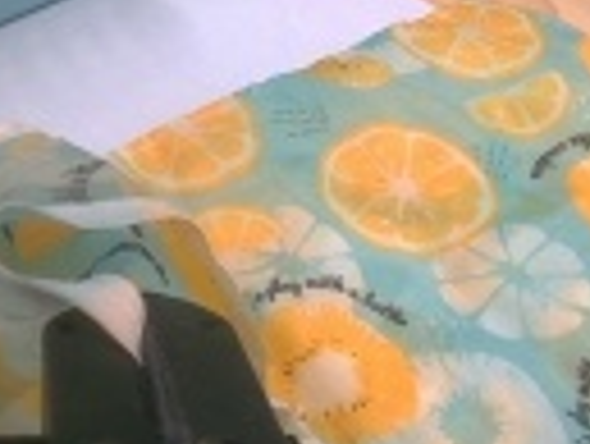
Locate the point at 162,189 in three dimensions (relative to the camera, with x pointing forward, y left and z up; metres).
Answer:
(0.302, 0.040, 0.010)

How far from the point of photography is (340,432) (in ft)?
0.85

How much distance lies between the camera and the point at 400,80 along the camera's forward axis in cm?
34.7

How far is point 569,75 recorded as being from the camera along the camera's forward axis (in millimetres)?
360

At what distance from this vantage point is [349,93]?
340mm

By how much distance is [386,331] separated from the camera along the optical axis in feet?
0.93

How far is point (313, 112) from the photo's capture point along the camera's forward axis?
0.33m

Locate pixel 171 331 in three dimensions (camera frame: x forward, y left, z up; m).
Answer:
(0.108, 0.013, -0.012)

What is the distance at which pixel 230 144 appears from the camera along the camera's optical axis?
1.038 feet

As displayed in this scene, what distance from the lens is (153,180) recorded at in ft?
1.00

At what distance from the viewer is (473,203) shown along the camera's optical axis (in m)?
0.32

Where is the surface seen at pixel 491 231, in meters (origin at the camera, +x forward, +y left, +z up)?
(0.313, -0.054, -0.004)
